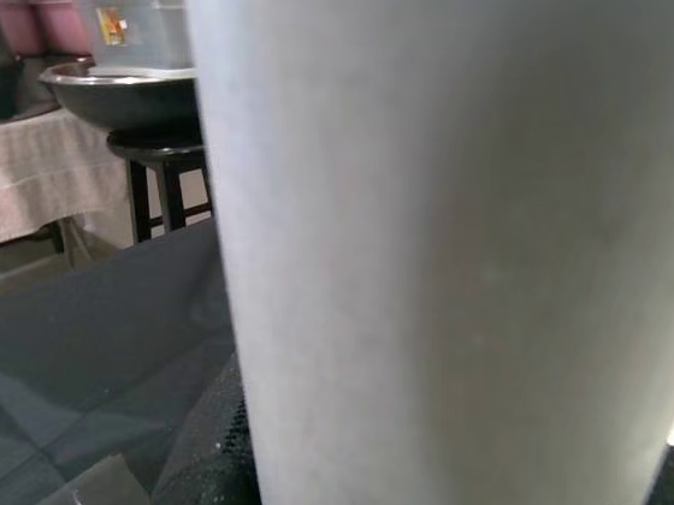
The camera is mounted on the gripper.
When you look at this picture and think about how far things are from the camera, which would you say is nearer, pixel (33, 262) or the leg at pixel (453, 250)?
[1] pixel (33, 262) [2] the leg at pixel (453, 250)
2

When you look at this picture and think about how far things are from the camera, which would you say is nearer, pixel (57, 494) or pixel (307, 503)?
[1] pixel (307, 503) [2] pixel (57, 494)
1

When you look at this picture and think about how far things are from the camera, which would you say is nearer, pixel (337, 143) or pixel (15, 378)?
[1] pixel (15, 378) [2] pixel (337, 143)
2

